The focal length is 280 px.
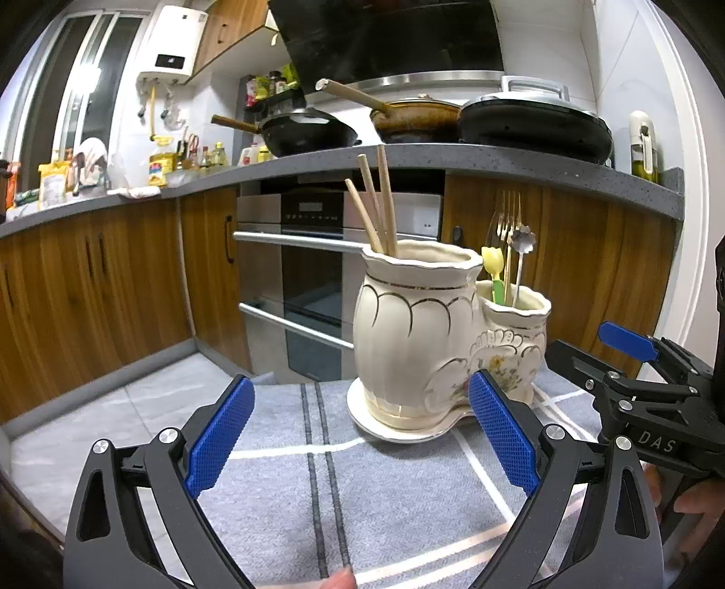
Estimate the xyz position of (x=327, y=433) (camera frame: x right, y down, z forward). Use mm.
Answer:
(-30, 112, 213)

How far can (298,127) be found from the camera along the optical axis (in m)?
0.778

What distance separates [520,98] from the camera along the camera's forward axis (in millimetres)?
272

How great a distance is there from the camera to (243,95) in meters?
1.190

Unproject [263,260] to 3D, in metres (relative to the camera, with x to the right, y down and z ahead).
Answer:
(-0.263, -0.102, 0.707)

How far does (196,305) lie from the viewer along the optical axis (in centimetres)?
103.0

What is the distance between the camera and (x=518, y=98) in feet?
0.890

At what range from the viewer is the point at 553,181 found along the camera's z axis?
308 millimetres

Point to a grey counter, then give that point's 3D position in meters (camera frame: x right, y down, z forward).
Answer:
(453,156), at (0.141, -0.221, 0.376)

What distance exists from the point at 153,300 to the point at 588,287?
1.358 metres

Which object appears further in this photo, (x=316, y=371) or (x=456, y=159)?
(x=316, y=371)

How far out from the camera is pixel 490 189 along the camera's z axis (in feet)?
1.271

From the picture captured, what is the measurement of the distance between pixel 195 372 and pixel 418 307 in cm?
119.8

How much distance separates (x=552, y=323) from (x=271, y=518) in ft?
1.514

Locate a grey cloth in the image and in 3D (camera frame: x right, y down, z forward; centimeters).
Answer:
(281, 471), at (-6.0, 12.7, 17.1)

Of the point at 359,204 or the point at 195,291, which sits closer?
the point at 359,204

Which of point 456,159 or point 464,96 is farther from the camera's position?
point 464,96

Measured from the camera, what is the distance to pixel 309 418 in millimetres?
227

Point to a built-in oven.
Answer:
(313,253)

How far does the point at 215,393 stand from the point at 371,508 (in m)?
1.000
